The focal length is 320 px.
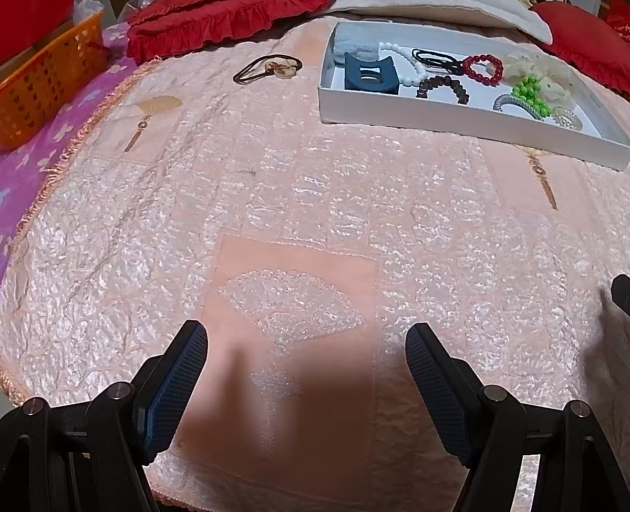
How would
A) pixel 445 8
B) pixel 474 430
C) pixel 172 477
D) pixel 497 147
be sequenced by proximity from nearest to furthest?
pixel 474 430
pixel 172 477
pixel 497 147
pixel 445 8

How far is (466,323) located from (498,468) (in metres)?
0.12

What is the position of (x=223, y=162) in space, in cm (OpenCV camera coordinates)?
(-7.2, -7.4, 24.0)

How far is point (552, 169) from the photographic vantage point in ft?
0.72

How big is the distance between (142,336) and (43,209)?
20.3cm

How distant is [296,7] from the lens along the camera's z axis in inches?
14.28

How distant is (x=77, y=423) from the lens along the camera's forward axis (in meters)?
0.06

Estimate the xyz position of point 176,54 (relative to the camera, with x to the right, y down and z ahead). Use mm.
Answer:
(-212, -310, 395)

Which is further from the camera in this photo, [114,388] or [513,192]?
[513,192]

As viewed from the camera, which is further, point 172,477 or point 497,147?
point 497,147

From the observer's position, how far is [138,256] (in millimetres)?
195

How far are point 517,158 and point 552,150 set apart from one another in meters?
0.05

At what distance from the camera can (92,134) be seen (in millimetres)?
299

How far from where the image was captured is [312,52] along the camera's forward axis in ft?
1.13

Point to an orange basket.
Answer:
(34, 85)

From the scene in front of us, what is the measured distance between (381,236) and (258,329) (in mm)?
90

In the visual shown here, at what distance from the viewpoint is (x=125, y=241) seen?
0.667 ft

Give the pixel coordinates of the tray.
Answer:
(462,128)

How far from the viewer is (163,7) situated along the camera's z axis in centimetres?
36.8
